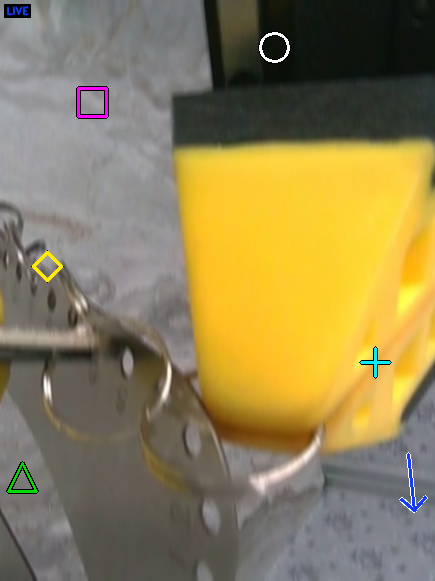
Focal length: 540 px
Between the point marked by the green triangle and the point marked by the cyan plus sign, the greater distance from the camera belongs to the point marked by the green triangle.
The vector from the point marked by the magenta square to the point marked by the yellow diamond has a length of 16cm.
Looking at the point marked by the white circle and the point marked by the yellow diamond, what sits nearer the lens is the point marked by the white circle.
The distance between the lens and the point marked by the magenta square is 50cm.
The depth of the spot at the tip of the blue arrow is 79cm.
